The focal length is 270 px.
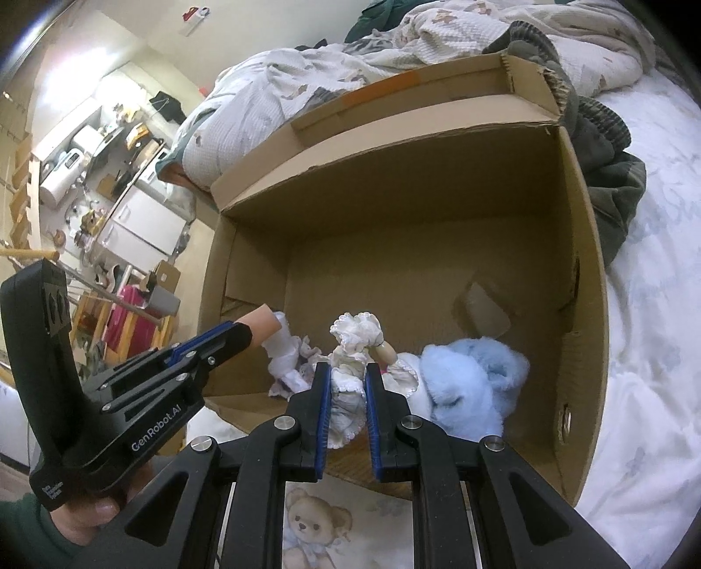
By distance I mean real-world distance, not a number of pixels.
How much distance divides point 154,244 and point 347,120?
8.501 ft

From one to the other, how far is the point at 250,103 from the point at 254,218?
1.459ft

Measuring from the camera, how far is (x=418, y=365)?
0.510 ft

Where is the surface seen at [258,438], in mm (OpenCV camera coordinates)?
(-26, 40, 68)

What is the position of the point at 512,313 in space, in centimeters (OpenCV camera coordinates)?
(12.0, 0.7, 17.1)

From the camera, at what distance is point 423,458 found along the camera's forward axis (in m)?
0.06

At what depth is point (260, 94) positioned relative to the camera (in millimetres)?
469

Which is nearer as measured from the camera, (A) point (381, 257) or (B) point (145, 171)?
(A) point (381, 257)

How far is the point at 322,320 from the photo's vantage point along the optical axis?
265 millimetres

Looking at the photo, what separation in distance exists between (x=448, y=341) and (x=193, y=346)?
0.18 m

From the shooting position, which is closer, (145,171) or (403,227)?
(403,227)

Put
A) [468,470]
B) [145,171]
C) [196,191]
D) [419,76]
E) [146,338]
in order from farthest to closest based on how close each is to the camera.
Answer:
[145,171] > [146,338] > [196,191] > [419,76] > [468,470]

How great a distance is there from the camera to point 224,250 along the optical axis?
23.5 centimetres

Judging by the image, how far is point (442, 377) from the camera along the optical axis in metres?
0.14

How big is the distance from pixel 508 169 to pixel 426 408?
14.9 centimetres

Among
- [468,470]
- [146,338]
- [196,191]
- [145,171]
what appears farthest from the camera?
[145,171]

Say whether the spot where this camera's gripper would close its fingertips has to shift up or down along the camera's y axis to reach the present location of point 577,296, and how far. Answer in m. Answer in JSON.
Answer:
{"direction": "up", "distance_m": 0.040}

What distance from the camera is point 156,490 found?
1.70 inches

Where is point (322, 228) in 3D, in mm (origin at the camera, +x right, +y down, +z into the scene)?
(-26, -74, 259)

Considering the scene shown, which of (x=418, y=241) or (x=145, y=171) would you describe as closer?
(x=418, y=241)

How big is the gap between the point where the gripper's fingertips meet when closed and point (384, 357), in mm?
22

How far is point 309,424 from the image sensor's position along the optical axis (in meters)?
0.08

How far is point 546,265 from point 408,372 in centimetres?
13.4

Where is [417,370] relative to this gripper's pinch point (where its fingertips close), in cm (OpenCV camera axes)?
(4.0, 0.4, 2.3)

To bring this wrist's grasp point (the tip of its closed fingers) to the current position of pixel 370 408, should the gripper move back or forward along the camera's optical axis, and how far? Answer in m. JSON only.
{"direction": "back", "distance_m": 0.041}

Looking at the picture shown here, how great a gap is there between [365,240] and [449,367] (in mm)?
159

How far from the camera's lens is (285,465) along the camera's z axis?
2.51 inches
